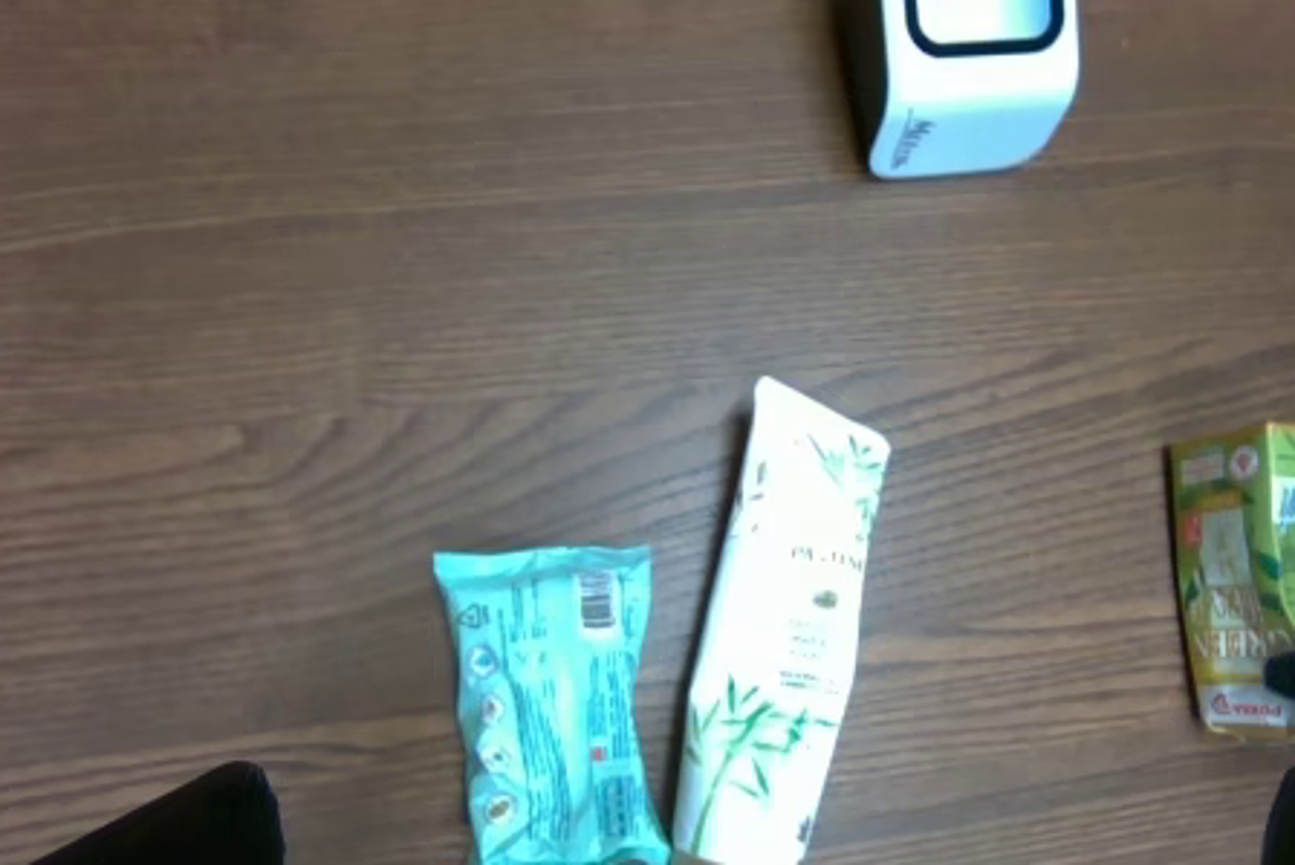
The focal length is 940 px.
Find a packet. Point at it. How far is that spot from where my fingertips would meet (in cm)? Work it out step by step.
Where the fingertips would meet: at (748, 818), depth ~ 9.5 cm
Packet: at (550, 608), depth ~ 36.7 cm
Forward = object depth - fingertip depth = 36.7 - 9.5 = 27.2 cm
Right of the fingertips ~ -8.0 cm
Down from the fingertips ~ 1.4 cm
Total distance = sqrt(forward**2 + right**2 + down**2) = sqrt(27.2**2 + (-8.0)**2 + 1.4**2) = 28.4 cm
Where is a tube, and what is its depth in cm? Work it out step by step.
Position in the image: (773, 666)
Edge pixels: (701, 651), (850, 683)
Size in pixels = sqrt((850 - 701)**2 + (683 - 651)**2) = 152 px
Actual size ~ 6.0 cm
Depth = focal length * actual size / size in pixels = 940 * 6.0 / 152 = 37.1 cm
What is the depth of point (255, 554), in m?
0.369
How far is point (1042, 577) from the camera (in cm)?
42.4
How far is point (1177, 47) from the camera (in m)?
0.493
